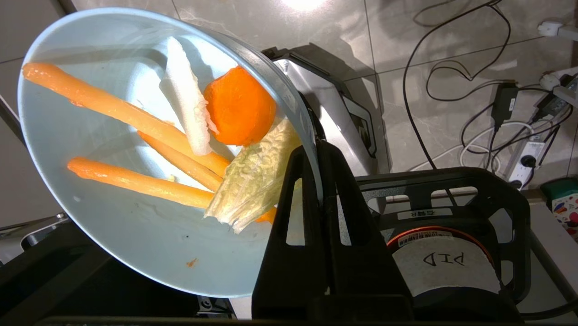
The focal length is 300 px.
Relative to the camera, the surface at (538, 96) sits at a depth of 92.2 centimetres.
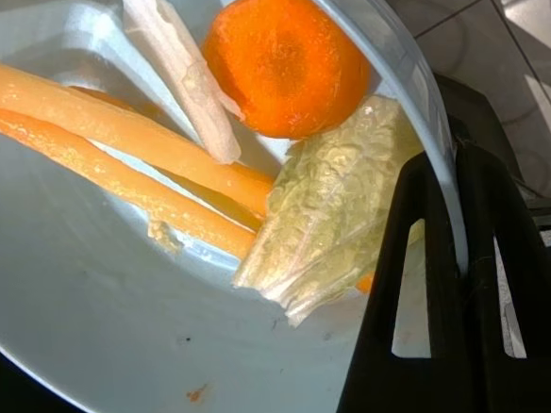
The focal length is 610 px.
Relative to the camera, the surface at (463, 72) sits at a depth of 67.5 centimetres.
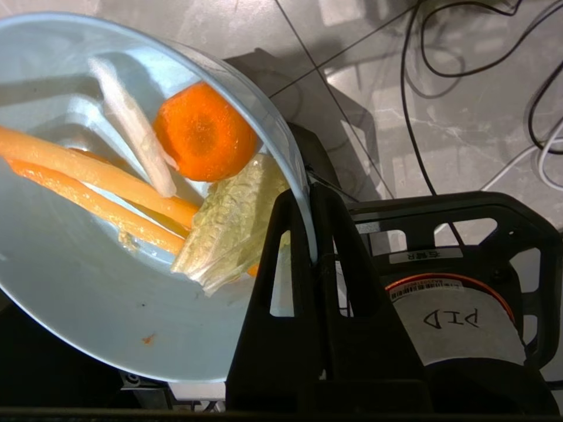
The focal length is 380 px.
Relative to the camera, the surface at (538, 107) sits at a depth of 63.3 centimetres.
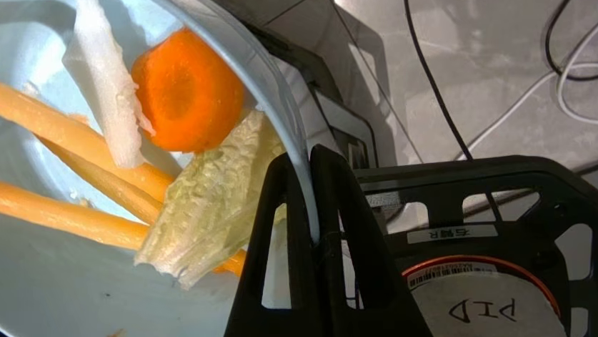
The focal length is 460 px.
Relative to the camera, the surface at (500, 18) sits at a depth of 76.2 centimetres.
